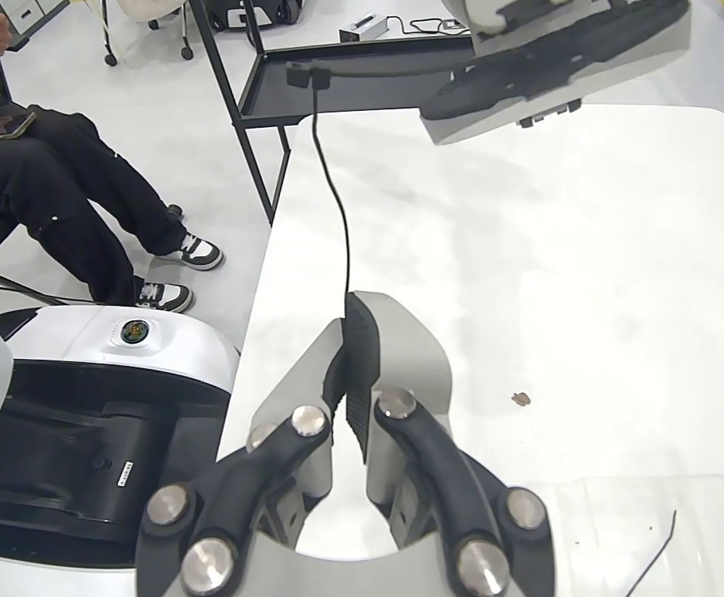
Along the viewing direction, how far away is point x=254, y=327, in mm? 346
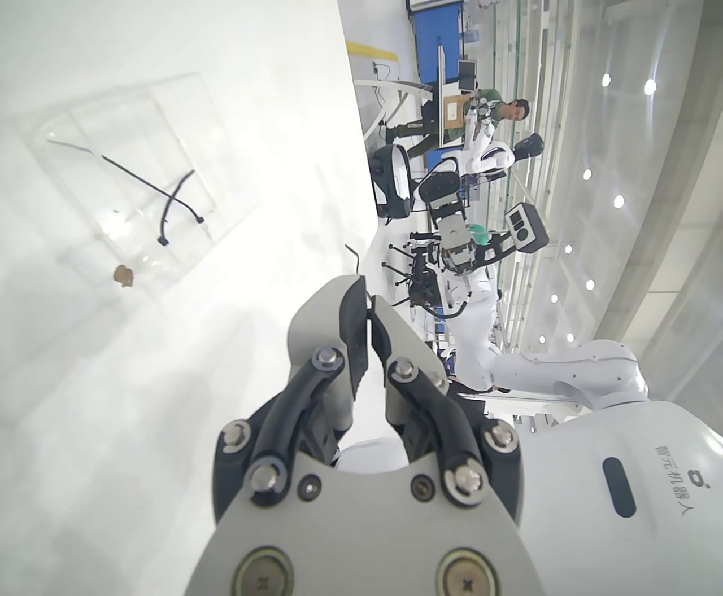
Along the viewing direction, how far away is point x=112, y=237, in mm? 154
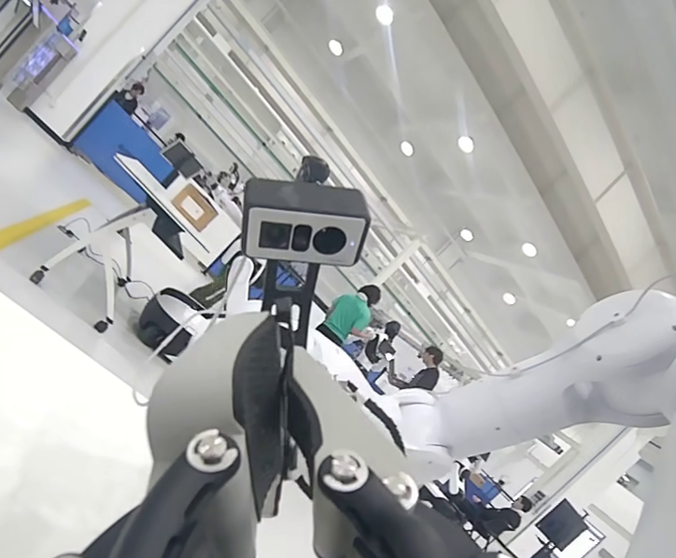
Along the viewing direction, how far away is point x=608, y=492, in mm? 5162
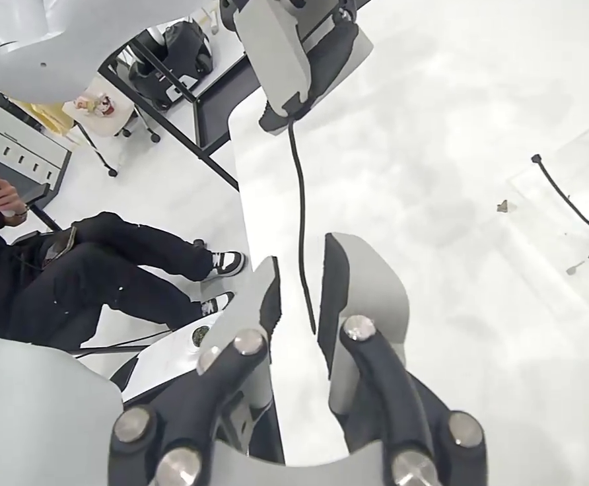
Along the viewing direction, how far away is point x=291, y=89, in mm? 133
